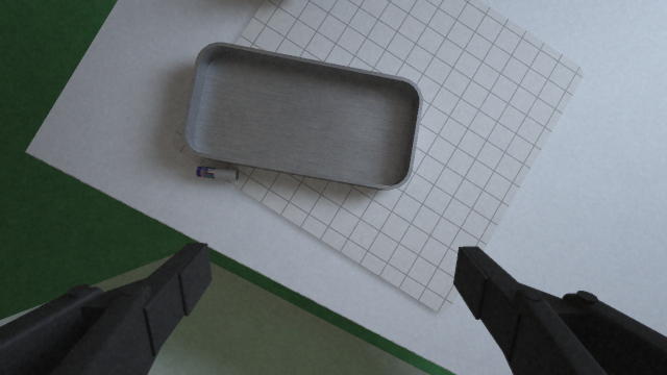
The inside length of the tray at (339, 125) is 28cm.
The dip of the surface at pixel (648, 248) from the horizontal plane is 0°.
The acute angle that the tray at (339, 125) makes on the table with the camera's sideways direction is 10°.
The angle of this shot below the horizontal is 86°.
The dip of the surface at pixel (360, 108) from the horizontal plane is 0°.
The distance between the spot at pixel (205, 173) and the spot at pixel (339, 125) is 18cm.
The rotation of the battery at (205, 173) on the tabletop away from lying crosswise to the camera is 6°.
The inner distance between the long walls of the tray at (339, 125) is 14cm.
